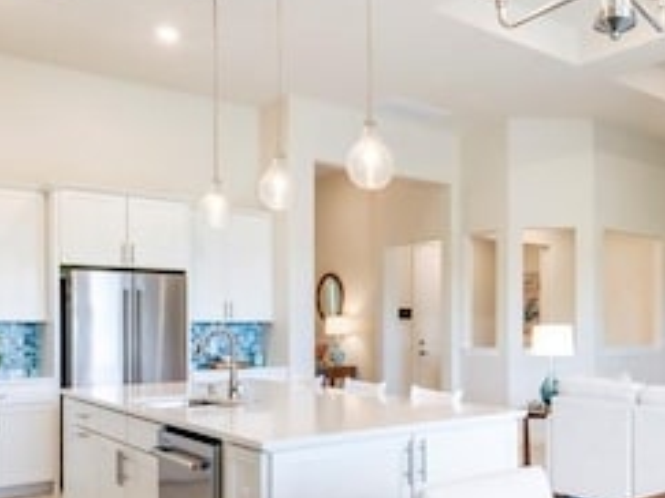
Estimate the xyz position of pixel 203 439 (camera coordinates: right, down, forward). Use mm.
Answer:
(-462, 740, 2929)

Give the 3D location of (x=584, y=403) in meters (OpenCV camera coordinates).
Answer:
(1.66, 1.01, 4.52)

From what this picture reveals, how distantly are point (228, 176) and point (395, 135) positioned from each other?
167 cm

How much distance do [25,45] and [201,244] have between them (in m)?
1.89

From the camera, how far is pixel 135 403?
11.9 feet

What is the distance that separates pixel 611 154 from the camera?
293 inches

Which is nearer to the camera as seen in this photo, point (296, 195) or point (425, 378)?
point (296, 195)

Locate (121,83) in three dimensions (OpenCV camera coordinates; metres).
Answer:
(-1.65, -1.34, 6.92)

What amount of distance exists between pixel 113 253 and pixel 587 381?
375 centimetres

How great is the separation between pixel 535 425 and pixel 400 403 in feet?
13.7

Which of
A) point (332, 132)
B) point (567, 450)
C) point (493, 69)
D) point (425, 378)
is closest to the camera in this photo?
point (567, 450)

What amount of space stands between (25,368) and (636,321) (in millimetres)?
6368

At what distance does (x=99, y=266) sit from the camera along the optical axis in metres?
6.15

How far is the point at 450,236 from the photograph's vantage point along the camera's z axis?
25.7 feet

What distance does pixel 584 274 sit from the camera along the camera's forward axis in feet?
23.4

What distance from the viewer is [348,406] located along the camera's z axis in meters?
3.41

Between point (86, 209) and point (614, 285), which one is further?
point (614, 285)

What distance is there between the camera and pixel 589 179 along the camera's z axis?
7240 mm

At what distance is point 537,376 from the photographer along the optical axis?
23.6 feet

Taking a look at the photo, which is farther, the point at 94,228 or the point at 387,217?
the point at 387,217

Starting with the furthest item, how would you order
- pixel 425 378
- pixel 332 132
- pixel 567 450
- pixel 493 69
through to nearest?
pixel 425 378 > pixel 332 132 > pixel 493 69 > pixel 567 450

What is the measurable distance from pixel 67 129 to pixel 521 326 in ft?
14.2

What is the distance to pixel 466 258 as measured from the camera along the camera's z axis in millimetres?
7826
